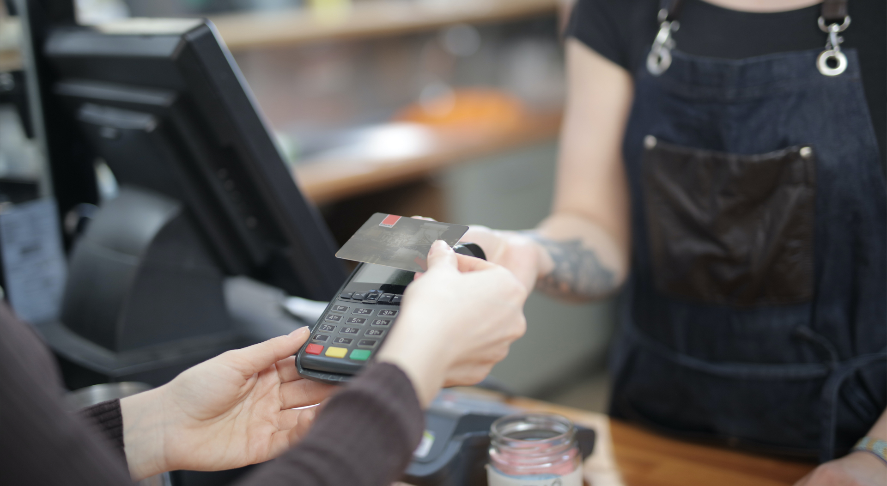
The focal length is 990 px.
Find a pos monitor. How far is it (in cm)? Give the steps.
Position in the image: (174, 199)
Edges: (150, 19), (195, 362)
Apparent size = √((195 − 150)² + (362 − 19)²) = 346 px
Actual size ≈ 28.0 cm
Distance = focal length × actual size / apparent size = 990 × 28.0 / 346 = 80.1 cm
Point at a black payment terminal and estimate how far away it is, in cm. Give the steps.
Position in the image: (357, 321)
Edges: (302, 376), (473, 243)
Apparent size = √((473 − 302)² + (376 − 243)²) = 217 px
Actual size ≈ 13.6 cm
Distance = focal length × actual size / apparent size = 990 × 13.6 / 217 = 62.0 cm
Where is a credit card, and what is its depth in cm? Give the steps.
Position in the image: (397, 241)
Edges: (335, 253), (466, 231)
Apparent size = √((466 − 335)² + (253 − 231)²) = 133 px
Actual size ≈ 8.6 cm
Distance = focal length × actual size / apparent size = 990 × 8.6 / 133 = 64.0 cm
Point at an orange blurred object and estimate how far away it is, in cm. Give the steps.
Position in the image: (466, 109)
Edges: (395, 115), (522, 106)
Apparent size = √((522 − 395)² + (115 − 106)²) = 127 px
Actual size ≈ 26.7 cm
Distance = focal length × actual size / apparent size = 990 × 26.7 / 127 = 208.1 cm
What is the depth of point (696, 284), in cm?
86.6
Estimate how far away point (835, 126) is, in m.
0.772
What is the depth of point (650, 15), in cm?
87.6
